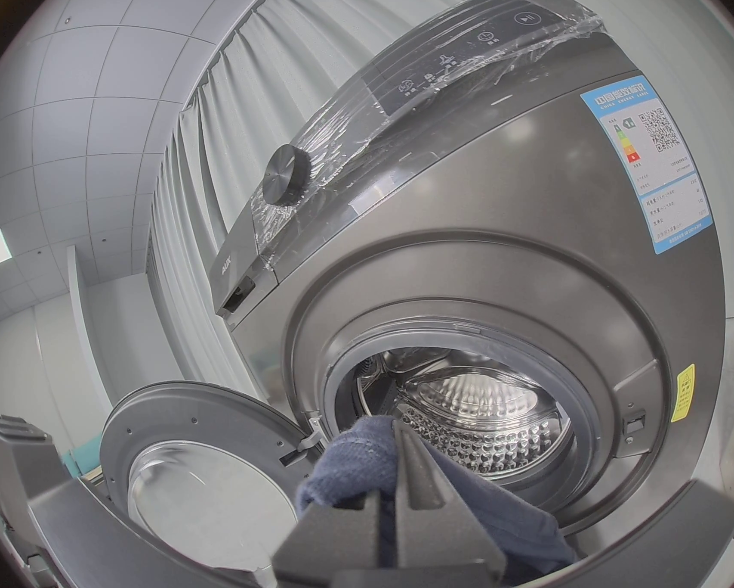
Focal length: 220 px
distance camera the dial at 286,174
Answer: Roughly 18.3 cm
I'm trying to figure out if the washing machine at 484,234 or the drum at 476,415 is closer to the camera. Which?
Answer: The washing machine
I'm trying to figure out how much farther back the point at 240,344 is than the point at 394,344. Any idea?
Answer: Roughly 16.9 cm
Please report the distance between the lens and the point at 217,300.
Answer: Roughly 34.7 cm
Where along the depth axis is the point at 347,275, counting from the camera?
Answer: Roughly 20.4 cm
